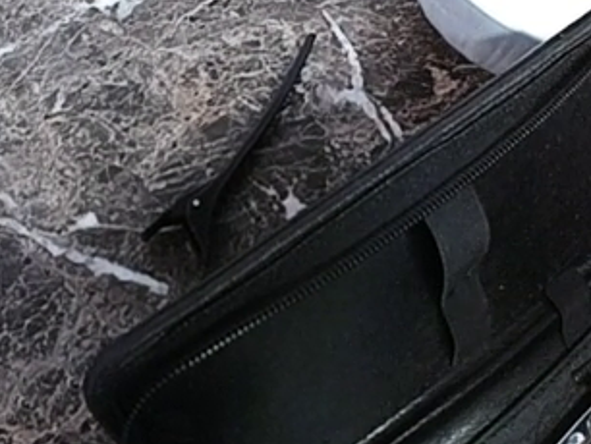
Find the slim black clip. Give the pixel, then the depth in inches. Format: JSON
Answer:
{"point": [226, 182], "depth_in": 10.1}
